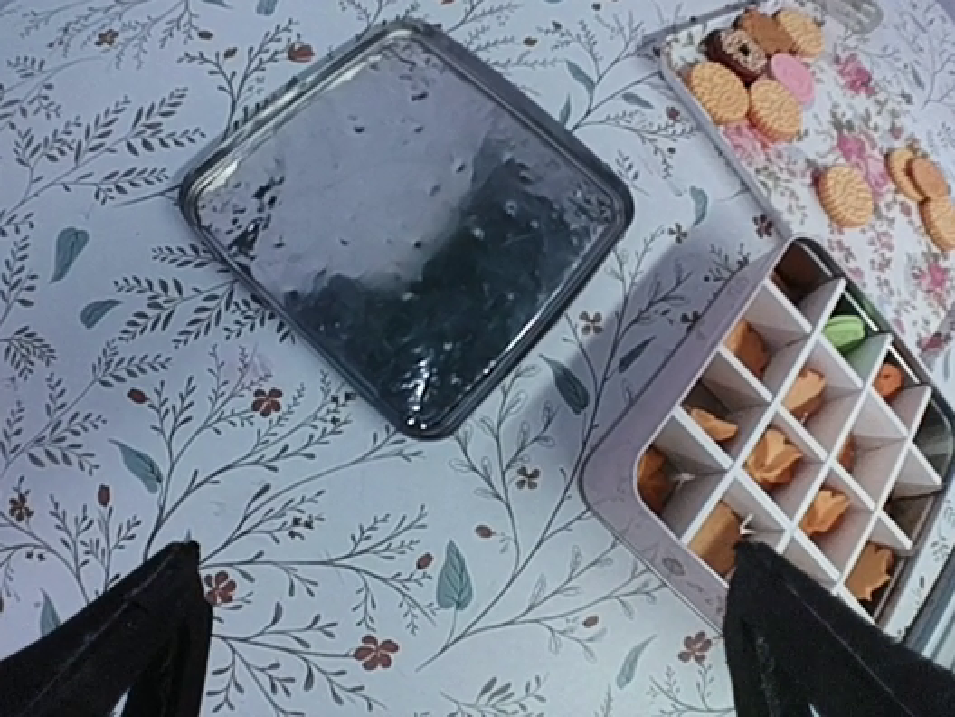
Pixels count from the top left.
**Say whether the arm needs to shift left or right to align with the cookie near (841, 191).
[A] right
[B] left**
A

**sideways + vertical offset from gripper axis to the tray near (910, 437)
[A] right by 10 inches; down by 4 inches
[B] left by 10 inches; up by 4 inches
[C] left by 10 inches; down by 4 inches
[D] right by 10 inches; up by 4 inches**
A

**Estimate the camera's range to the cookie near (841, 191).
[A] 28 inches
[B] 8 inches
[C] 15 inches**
C

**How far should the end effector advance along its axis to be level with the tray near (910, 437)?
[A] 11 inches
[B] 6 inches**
B

